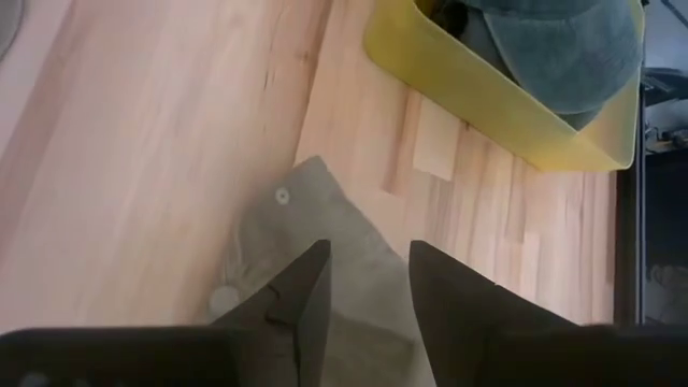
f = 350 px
Depth estimate for the surface at 65,197, please. Roughly is fine.
Answer: The camera is 7 in from the surface at 65,197.
Please give distance of the surface at 315,174 from the surface at 445,155. Roughly is fine.
Answer: Straight line: 6 in.
Estimate the distance between the camera and the surface at 385,140. Roughly is fine.
Answer: Estimated at 10 in.
camera to the surface at 315,174 distance pls
Roughly is fine.
Answer: 7 in or so.
Please report the distance between the lens and the surface at 367,254. Roughly is fine.
Answer: I'd estimate 7 in.
